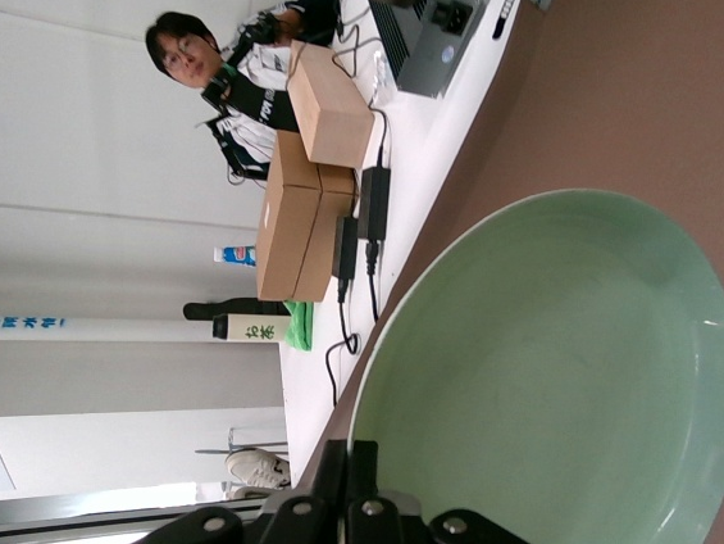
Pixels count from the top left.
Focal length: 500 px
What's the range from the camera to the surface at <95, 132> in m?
2.06 m
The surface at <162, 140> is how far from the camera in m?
2.13 m
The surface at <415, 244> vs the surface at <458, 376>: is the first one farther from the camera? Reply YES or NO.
YES
